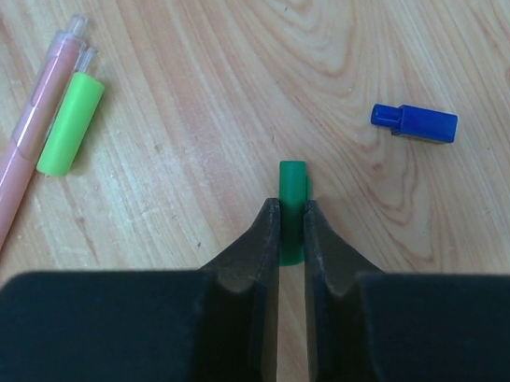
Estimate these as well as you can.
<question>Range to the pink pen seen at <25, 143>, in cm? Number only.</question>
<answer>14.4</answer>
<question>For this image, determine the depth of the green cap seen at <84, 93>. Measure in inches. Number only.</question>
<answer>5.6</answer>
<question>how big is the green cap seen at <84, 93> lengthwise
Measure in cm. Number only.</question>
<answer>4.2</answer>
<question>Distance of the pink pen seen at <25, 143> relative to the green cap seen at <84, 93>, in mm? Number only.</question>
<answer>32</answer>
